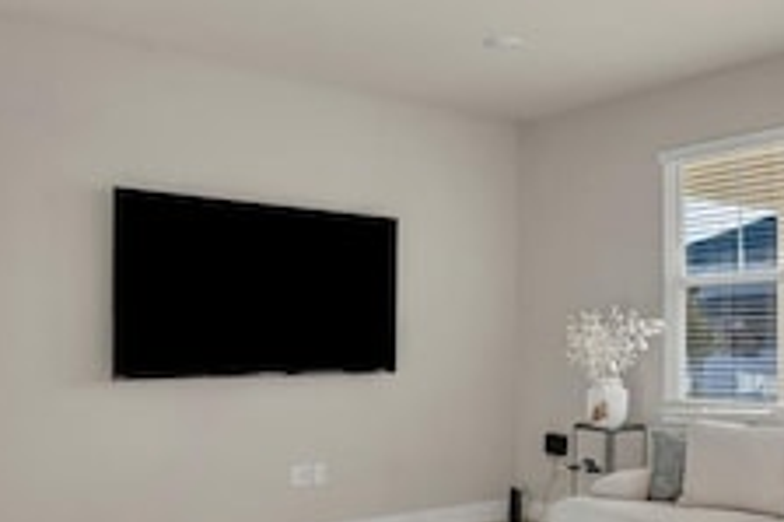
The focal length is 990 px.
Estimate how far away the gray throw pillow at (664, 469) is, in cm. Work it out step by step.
Endpoints: (668, 426), (664, 502)
Real size ≈ 34.7 cm
Apparent size = √((668 - 664)² + (502 - 426)²) = 76 px
Distance from the camera = focal length × real size / apparent size = 990 × 34.7 / 76 = 452.0 cm
